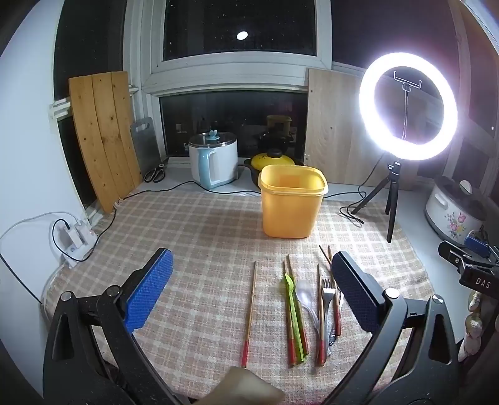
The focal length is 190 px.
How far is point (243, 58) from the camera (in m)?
0.535
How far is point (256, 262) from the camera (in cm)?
38.1
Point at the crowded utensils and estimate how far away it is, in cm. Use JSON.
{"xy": [312, 312], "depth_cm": 27.9}
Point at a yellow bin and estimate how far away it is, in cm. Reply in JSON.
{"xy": [292, 201], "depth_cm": 37.2}
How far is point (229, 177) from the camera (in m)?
0.649
